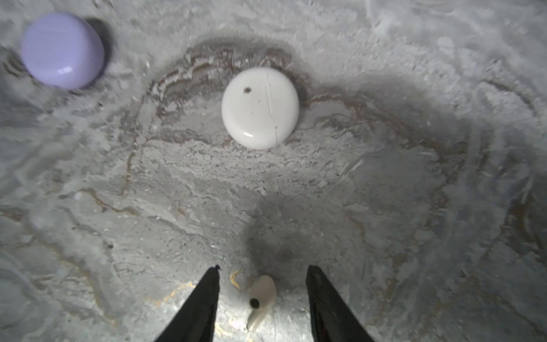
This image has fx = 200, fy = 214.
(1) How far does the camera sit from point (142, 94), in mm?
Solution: roughly 138 millimeters
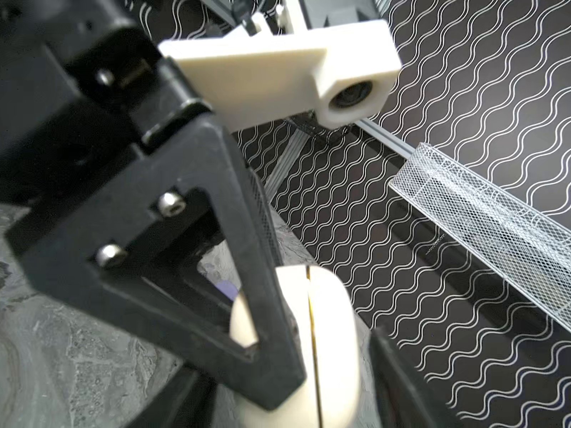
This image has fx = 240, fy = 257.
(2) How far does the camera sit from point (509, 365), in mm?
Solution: roughly 480 millimeters
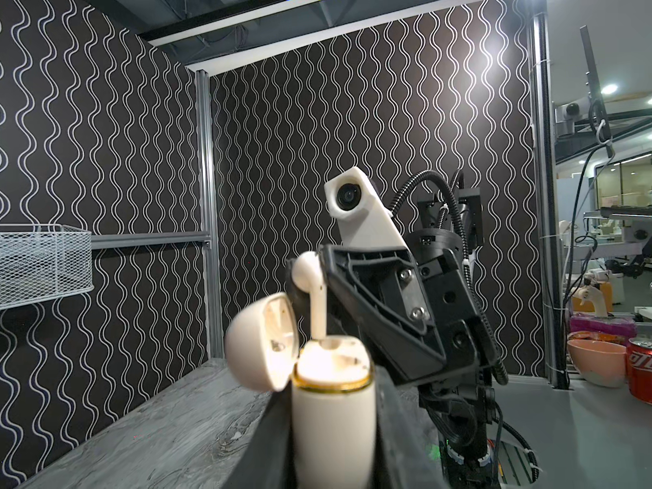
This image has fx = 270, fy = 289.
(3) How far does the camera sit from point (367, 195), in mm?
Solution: roughly 193 millimeters
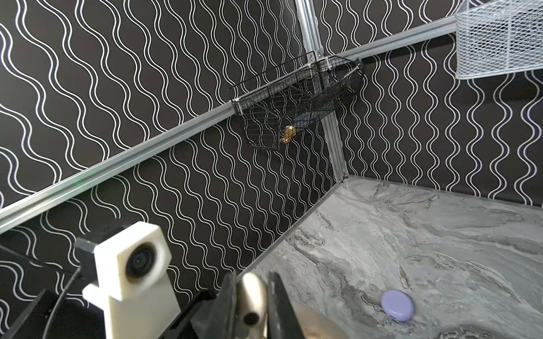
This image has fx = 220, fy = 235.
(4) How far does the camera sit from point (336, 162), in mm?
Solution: roughly 880 millimeters
